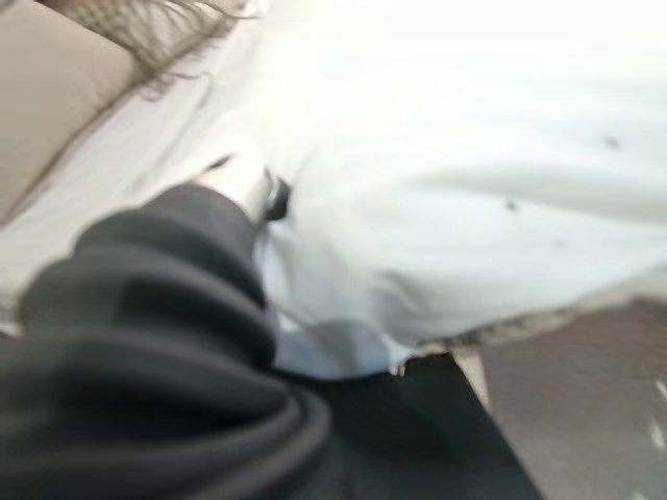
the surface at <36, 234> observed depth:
53.0 cm.
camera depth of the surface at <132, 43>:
88.0 cm.
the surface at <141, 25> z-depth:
89.6 cm.
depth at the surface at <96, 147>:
68.6 cm.
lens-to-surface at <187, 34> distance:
97.2 cm.
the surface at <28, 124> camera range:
66.1 cm.
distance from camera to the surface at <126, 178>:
57.7 cm.
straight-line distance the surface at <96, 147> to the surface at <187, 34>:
49.7 cm.
